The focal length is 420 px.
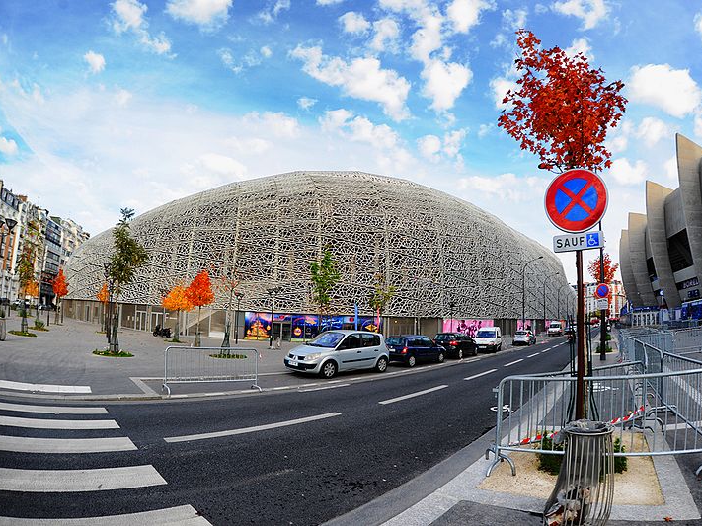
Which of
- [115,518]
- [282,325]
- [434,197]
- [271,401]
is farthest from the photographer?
[434,197]

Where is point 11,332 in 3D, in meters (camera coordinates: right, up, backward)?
(-19.54, -3.98, -24.39)

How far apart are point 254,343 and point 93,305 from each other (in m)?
31.6

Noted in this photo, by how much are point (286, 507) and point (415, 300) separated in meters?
46.4

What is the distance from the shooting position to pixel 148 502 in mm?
4281

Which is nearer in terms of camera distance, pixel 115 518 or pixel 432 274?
pixel 115 518

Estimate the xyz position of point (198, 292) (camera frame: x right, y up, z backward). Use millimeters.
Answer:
(-11453, -2237, -31848)

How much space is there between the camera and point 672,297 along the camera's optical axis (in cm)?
6527

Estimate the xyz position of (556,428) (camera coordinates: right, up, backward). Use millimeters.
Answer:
(3306, -2672, -6773)

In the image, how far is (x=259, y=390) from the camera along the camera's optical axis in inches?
483

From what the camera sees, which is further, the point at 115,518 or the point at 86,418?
the point at 86,418

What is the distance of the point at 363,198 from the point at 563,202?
49786 millimetres

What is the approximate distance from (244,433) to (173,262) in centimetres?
4702

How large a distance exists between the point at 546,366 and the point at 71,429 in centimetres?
2041

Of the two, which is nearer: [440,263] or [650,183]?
[440,263]

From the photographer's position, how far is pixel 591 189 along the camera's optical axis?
15.8 feet

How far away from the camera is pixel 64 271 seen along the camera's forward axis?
71.0m

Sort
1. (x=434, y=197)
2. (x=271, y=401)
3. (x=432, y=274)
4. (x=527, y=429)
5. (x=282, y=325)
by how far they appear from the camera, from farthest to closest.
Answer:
(x=434, y=197) > (x=432, y=274) > (x=282, y=325) > (x=271, y=401) > (x=527, y=429)

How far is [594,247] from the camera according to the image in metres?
4.59

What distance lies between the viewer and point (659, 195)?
68.0 m

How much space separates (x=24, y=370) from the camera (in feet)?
41.5

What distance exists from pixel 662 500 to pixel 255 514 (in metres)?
3.98

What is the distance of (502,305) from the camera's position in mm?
61996
